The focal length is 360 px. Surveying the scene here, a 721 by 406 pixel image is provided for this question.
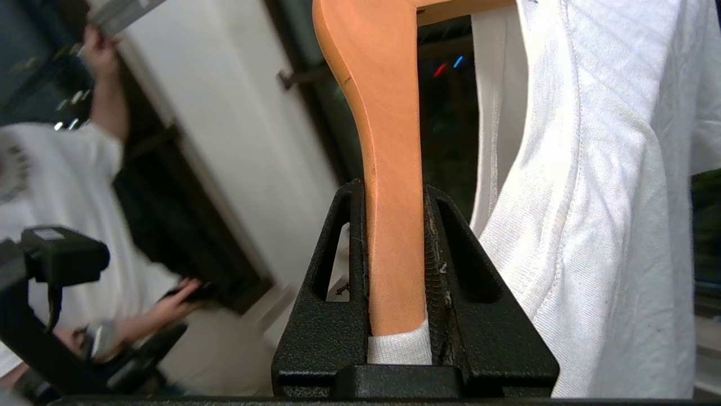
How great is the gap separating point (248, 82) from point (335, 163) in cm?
48.2

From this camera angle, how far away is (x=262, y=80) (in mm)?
1441

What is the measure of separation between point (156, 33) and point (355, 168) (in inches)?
33.54

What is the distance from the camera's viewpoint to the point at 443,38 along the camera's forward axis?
0.960m

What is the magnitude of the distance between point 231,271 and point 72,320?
807 mm

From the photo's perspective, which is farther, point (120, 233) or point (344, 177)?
point (344, 177)

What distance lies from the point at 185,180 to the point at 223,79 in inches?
16.32

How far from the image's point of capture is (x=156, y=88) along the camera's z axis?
124.0 cm

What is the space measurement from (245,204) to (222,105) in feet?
1.317

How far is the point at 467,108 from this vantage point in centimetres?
103.8

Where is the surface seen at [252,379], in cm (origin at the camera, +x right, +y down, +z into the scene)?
(-27.9, 43.5, 90.5)

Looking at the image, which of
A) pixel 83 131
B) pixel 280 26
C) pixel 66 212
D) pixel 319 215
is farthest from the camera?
pixel 319 215

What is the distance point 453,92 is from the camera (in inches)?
40.55

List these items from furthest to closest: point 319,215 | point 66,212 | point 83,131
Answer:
point 319,215 > point 83,131 > point 66,212

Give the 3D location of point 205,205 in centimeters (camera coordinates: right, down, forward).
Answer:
(-64.6, 0.4, 148.1)

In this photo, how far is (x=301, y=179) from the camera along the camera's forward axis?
5.239ft

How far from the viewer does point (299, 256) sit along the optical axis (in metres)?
1.727

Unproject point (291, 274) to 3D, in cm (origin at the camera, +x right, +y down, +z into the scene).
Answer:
(-34.0, 32.5, 170.7)

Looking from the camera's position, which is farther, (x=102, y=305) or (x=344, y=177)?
(x=344, y=177)

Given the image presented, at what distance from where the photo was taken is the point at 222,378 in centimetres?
90.8

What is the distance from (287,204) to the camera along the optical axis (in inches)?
64.68

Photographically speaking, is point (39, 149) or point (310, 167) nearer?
point (39, 149)

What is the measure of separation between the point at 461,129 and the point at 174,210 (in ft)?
3.612
